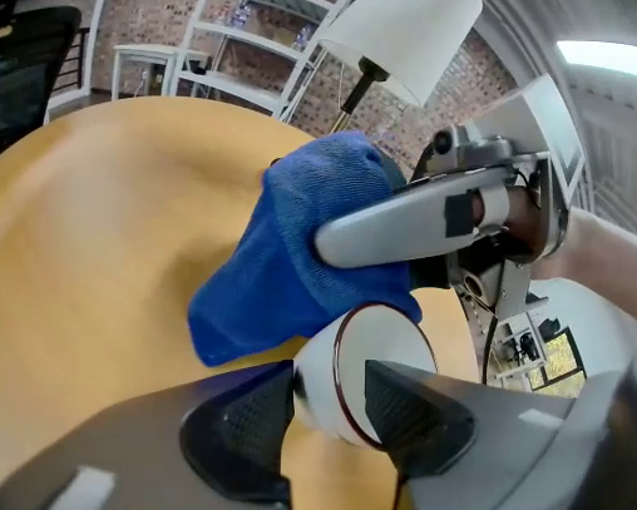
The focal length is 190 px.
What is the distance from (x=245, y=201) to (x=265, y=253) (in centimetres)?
16.7

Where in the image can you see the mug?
(344, 371)

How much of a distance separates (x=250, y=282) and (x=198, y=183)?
0.641 ft

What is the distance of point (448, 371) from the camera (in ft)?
0.760

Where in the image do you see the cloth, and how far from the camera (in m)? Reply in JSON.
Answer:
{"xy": [300, 252], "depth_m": 0.105}

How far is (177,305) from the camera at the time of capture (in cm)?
13.0

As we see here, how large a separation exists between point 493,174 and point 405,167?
7.641 feet

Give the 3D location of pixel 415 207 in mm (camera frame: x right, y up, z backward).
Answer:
(50, 26, -91)

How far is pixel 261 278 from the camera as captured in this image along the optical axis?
11.0 centimetres

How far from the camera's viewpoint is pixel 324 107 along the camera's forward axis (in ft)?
5.515

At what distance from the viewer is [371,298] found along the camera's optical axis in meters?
0.109

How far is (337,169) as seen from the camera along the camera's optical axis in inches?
4.40

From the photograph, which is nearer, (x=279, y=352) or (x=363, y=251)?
(x=363, y=251)

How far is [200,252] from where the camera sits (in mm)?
168

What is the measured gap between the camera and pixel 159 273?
0.447 feet

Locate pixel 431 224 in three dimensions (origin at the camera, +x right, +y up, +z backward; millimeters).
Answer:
(60, 17, -91)

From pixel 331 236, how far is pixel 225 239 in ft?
0.457

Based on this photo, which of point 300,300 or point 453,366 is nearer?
point 300,300

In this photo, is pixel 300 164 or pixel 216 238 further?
pixel 216 238
